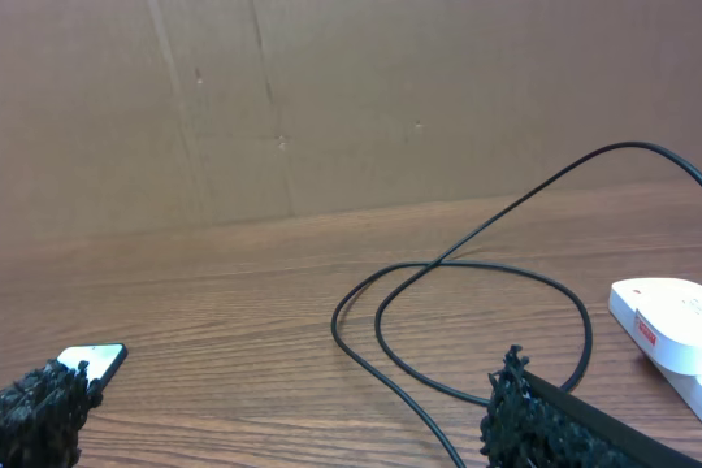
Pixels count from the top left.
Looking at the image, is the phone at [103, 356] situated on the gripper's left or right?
Left.

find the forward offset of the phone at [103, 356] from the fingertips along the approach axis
0.259 m.

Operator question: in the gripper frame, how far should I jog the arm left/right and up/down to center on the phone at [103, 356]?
Left 0.191 m, then down 0.218 m.

